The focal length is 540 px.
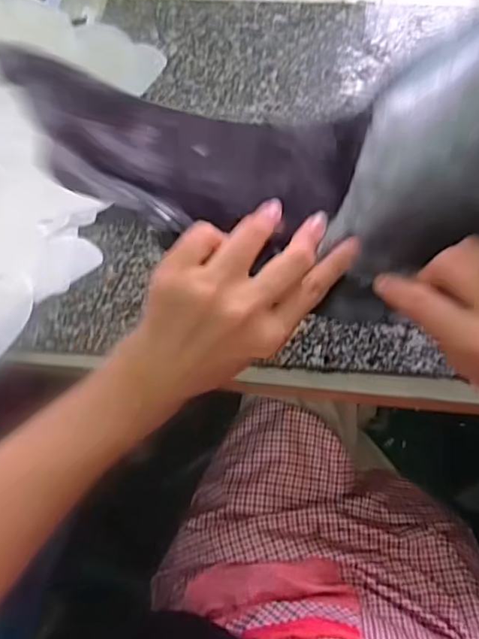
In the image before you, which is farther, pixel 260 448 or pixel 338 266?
pixel 260 448

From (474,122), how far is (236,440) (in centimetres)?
45.8

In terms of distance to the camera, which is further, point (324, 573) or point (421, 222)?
point (324, 573)

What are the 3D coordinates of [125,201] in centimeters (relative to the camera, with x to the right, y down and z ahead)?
(-6.2, -6.8, 30.6)

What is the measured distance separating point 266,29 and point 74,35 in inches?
8.41

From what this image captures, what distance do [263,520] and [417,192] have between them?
0.391 metres

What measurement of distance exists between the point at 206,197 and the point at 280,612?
0.378 m

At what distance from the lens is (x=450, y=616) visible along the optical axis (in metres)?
0.513

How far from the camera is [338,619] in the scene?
1.582ft

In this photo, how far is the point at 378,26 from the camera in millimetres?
572

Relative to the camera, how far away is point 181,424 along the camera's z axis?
3.653ft

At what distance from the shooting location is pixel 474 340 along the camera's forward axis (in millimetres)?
267

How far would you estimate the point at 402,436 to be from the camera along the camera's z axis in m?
1.165

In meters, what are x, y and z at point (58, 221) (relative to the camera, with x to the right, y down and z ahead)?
(-0.173, -0.099, 0.541)

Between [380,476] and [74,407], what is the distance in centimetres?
41.4

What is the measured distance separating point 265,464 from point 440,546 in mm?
197

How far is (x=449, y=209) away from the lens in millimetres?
282

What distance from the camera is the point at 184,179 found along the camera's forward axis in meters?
0.330

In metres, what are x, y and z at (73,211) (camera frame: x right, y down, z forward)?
(-0.158, -0.108, 0.537)

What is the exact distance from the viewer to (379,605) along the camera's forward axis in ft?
1.710
